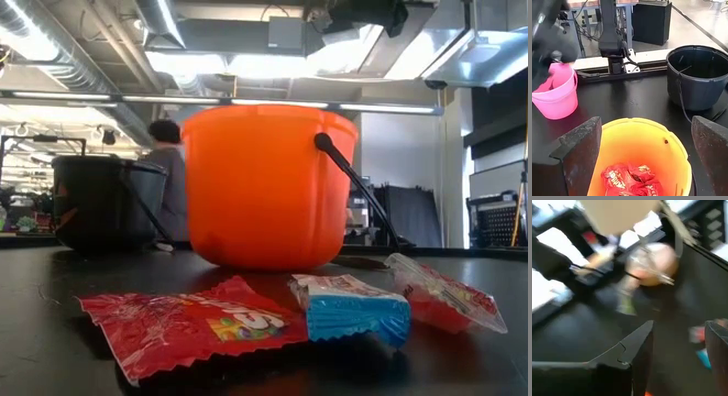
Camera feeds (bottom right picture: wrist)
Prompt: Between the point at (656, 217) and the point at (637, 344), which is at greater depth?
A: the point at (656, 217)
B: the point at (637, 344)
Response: A: the point at (656, 217)

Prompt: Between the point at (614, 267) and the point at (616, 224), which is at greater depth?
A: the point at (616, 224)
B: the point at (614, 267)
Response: B: the point at (614, 267)

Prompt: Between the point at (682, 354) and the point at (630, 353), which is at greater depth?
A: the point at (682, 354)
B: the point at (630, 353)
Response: A: the point at (682, 354)

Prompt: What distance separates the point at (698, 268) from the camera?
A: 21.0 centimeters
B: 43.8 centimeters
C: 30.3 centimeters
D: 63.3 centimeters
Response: B: 43.8 centimeters

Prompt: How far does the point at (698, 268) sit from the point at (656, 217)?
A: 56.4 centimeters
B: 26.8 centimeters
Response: B: 26.8 centimeters

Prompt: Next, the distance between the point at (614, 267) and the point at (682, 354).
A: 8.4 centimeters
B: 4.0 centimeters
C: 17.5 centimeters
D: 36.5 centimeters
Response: D: 36.5 centimeters

